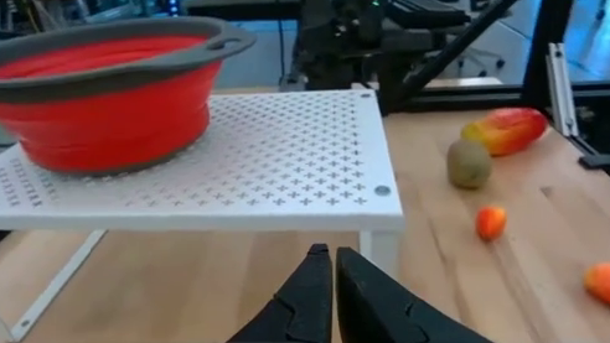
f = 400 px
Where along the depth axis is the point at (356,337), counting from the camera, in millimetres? 79
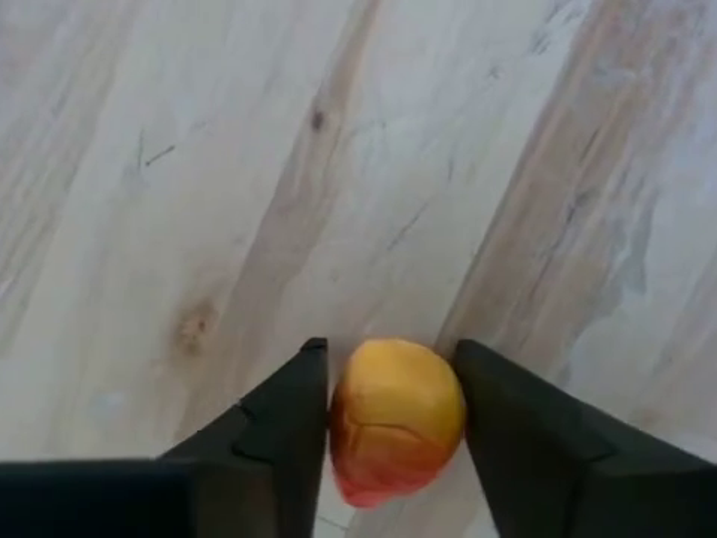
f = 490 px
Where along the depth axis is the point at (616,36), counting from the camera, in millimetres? 102
